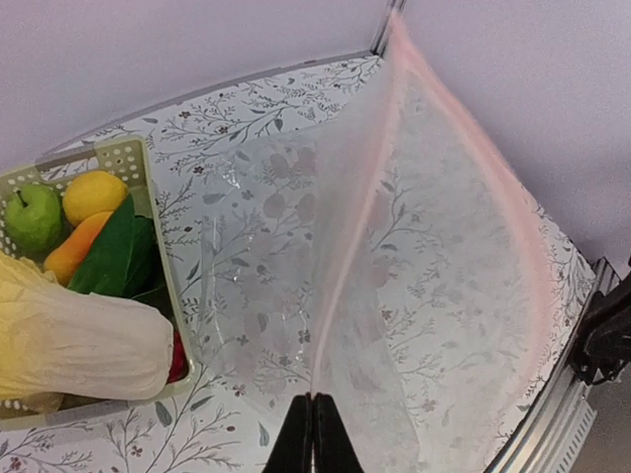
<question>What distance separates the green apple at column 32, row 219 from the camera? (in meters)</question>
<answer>0.293 meters</answer>
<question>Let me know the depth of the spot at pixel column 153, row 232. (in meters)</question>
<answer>0.314 meters</answer>
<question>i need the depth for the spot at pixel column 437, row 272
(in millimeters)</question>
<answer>471 millimeters</answer>
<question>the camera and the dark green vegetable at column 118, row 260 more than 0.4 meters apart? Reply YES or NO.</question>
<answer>NO</answer>
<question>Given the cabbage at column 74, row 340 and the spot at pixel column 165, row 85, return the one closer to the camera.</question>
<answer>the cabbage at column 74, row 340</answer>
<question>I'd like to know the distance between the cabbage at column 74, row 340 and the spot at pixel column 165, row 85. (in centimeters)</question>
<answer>46.5 centimeters</answer>
